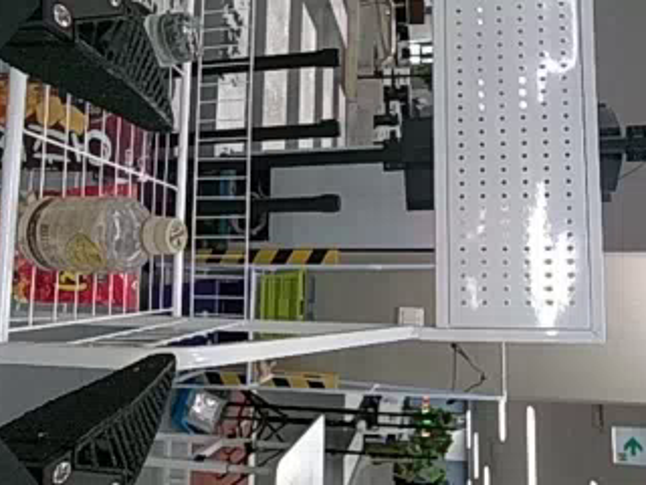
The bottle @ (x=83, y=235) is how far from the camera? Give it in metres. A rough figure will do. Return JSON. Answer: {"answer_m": 0.33}
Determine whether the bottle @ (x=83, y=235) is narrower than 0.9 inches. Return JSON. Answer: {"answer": false}
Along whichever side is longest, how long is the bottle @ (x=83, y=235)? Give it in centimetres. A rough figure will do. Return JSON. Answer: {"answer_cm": 13}
